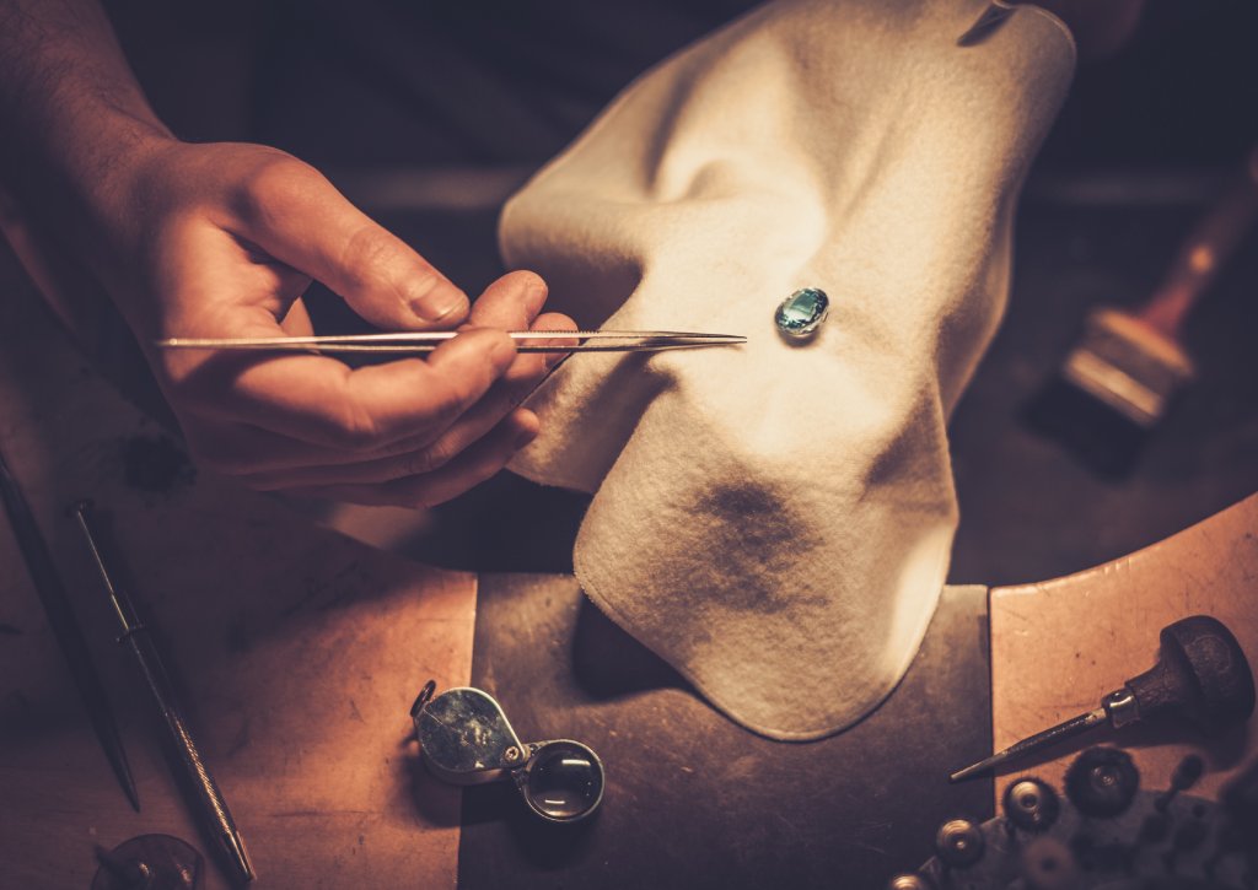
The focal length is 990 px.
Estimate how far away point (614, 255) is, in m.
0.318
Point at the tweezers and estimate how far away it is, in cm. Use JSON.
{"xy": [442, 335], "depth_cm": 26.1}
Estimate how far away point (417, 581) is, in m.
0.314
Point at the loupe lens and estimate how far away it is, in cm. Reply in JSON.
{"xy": [564, 781], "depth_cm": 28.5}
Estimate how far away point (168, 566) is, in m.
0.316
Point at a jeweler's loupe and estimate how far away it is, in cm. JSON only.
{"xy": [501, 753], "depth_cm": 28.3}
